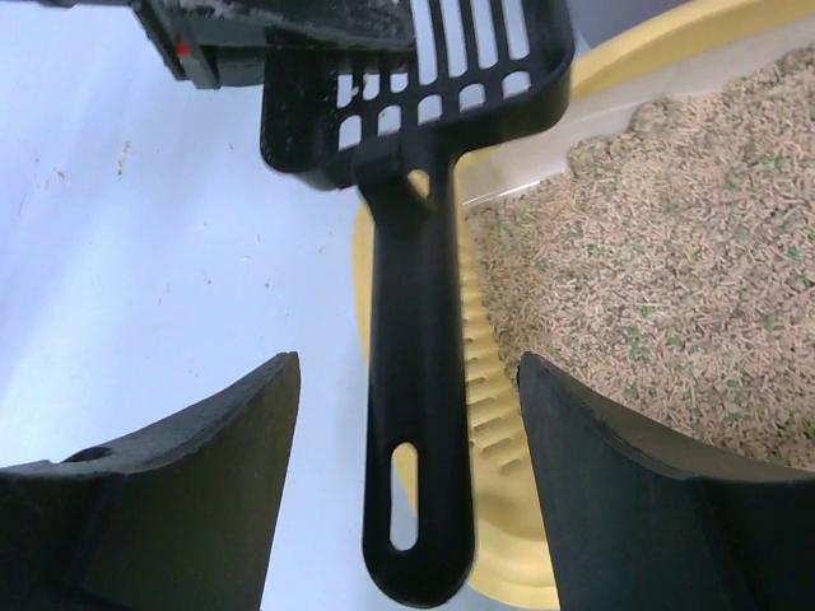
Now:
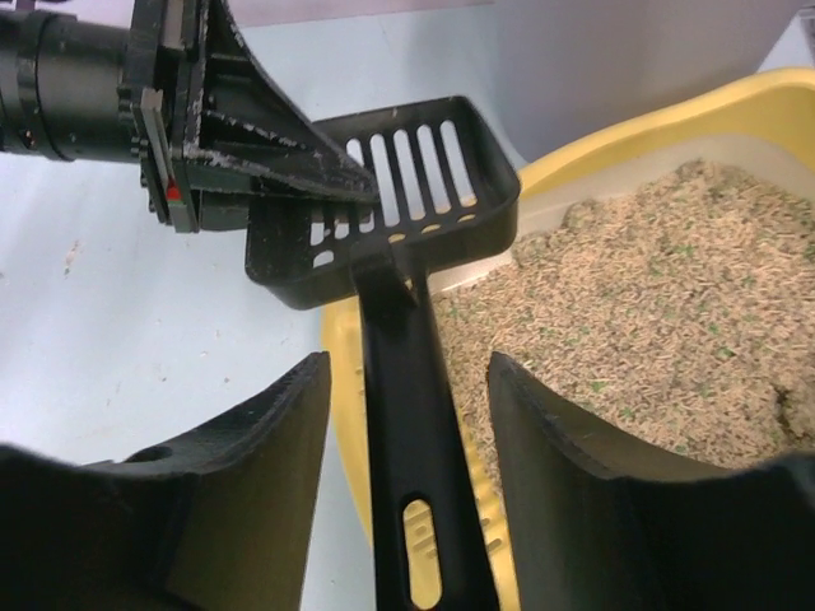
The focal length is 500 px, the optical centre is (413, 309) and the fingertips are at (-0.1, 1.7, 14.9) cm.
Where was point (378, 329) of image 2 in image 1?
[391, 242]
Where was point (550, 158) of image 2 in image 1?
[618, 41]
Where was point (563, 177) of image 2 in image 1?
[633, 67]
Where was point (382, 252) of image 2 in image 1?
[390, 154]
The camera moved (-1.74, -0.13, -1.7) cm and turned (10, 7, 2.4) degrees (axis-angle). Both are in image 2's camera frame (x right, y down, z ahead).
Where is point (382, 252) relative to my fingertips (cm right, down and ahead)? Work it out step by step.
Same point in image 1: (390, 154)
Lens distortion: small
Without the rotation = (390, 154) rotated by (-10, -7, -2.4) degrees = (325, 247)
Parallax in x = 325 - 382 = -57 px
Pixels from centre = 325 - 413 = -88 px
Depth = (focal length * move right - pixels from centre * move ahead) / parallax = (500 * (-1.74) - (-88) * (-1.7)) / (-57) = (-870 - 149.6) / (-57) = -1019.6 / (-57) = 17.9 cm
Right of the camera = (x - centre x) * depth / focal length = (382 - 413) * 17.9 / 500 = -1.1 cm
Down from the camera = (y - centre y) * depth / focal length = (252 - 309) * 17.9 / 500 = -2.0 cm
From the fingertips = (right, down, depth) - fingertips = (-1.1, -2.0, 17.9) - (-0.1, 1.7, 14.9) = (-1.0, -3.7, 3.0) cm
Would closing now pinch that exact spot? no
